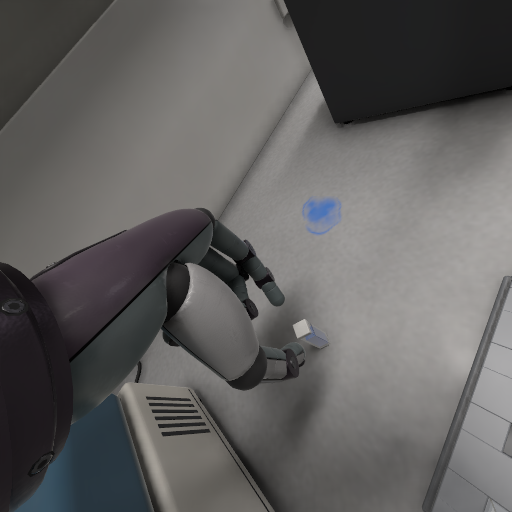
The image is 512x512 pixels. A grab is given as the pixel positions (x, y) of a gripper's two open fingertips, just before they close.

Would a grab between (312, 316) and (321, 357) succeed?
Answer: Yes

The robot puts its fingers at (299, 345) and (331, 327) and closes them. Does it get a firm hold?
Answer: Yes

